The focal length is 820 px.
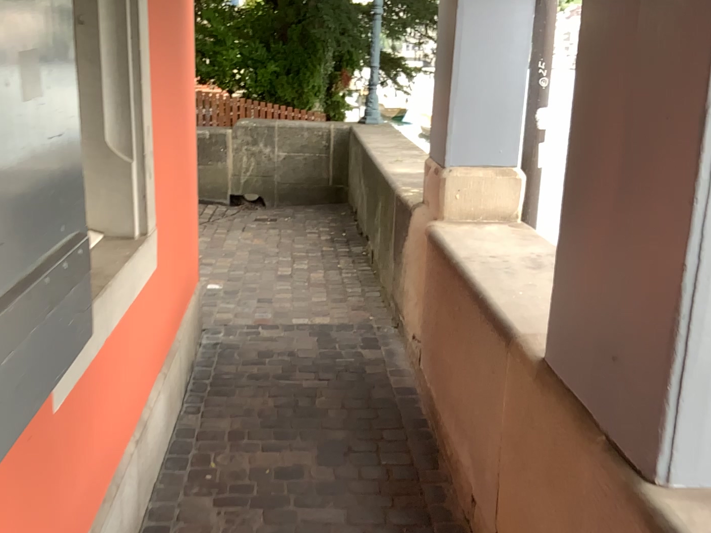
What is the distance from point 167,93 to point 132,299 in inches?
32.9

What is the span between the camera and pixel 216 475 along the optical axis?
2658 millimetres

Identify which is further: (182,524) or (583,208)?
(182,524)

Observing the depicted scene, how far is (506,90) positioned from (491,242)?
716mm

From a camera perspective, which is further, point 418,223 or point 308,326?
point 308,326

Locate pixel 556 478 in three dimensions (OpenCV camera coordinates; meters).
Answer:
(0.41, 0.43, 1.67)

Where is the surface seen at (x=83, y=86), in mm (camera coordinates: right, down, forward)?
(-795, -527, 2353)

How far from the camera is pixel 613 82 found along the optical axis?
151cm

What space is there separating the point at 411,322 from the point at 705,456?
2468mm

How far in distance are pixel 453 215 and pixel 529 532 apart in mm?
1776

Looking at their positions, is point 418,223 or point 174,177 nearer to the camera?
point 174,177

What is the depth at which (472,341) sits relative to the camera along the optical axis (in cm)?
252

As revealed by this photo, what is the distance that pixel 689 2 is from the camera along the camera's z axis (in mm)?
1247

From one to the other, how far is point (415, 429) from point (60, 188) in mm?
1983

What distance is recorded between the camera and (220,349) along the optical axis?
12.4ft

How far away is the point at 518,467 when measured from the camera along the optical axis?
6.43 feet

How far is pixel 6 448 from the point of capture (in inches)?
46.0

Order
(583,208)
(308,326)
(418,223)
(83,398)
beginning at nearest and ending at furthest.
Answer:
(583,208) < (83,398) < (418,223) < (308,326)

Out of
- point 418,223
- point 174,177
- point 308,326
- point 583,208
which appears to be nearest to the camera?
point 583,208

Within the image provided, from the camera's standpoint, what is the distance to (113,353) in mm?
2065

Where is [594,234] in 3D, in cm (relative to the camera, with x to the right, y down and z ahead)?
(46, -6, 159)

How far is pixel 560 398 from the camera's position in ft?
5.47

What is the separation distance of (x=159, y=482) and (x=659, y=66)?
1.96 meters
